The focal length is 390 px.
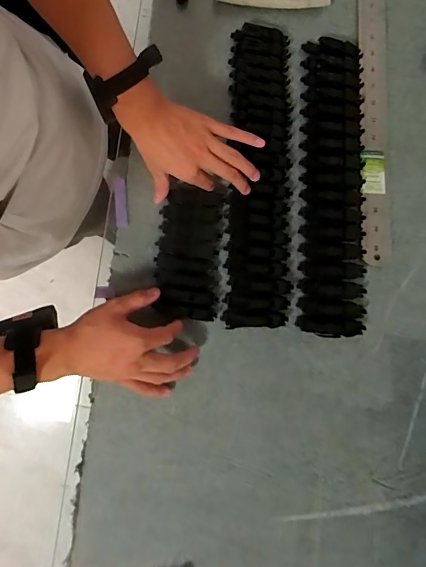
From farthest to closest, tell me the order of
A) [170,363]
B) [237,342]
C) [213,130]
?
[237,342] > [170,363] > [213,130]

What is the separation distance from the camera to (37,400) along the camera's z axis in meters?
1.505

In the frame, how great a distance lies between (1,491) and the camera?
1.470 metres

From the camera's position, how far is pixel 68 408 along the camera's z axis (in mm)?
1527

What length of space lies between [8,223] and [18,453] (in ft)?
4.378

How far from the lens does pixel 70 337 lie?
1.450 ft

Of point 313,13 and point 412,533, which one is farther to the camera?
point 412,533

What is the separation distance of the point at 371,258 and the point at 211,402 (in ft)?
0.932

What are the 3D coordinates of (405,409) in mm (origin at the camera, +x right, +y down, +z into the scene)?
(236, 143, 595)

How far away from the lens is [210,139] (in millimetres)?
431

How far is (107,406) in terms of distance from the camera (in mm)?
547

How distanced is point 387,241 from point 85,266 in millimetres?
1070

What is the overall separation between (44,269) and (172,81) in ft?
3.422

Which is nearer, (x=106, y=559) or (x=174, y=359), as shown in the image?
(x=174, y=359)

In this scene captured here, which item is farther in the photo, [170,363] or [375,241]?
[375,241]

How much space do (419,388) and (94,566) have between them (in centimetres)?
46.2

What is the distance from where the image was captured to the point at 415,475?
602 mm

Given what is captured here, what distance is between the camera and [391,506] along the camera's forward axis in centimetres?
60.0

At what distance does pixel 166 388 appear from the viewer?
0.534 meters

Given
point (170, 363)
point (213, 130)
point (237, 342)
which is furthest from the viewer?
point (237, 342)

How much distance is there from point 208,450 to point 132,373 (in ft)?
0.525

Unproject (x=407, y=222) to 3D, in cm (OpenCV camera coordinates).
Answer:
(26.4, -9.5, 57.6)

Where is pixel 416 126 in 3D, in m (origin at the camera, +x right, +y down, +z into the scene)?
(0.287, -0.231, 0.560)
